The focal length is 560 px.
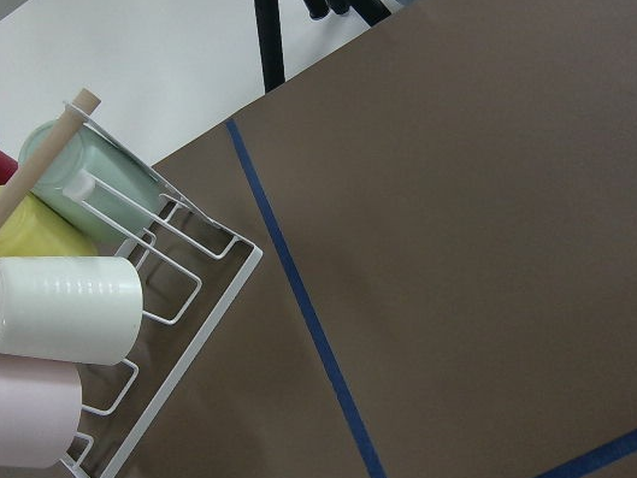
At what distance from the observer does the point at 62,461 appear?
17.66 inches

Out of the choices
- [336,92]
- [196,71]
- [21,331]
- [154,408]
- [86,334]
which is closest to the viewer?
[21,331]

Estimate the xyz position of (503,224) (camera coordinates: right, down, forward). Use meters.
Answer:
(0.131, -0.010, 0.399)

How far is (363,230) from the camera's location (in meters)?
0.44

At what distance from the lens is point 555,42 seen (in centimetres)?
44.7

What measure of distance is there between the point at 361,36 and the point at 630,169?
26.4 centimetres

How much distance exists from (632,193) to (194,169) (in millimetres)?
365

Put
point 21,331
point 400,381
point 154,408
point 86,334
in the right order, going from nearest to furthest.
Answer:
point 21,331 → point 86,334 → point 400,381 → point 154,408

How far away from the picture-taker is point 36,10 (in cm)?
99.5

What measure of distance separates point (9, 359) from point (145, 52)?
59.2 centimetres

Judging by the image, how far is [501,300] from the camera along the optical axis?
0.38m

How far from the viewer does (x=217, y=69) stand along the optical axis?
738mm

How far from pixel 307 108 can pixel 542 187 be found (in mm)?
219

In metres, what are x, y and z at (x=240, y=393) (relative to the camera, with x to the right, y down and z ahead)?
(-0.059, 0.116, 0.417)

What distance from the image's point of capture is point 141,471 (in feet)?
1.38

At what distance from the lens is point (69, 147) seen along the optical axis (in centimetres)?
36.0

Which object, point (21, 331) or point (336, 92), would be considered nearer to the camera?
point (21, 331)

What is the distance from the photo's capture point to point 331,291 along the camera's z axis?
1.396 ft

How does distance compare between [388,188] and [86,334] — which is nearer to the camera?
[86,334]

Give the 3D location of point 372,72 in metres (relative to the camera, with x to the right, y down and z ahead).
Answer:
(0.048, -0.148, 0.504)

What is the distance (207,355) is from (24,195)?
0.18 metres

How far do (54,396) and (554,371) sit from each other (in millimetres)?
312
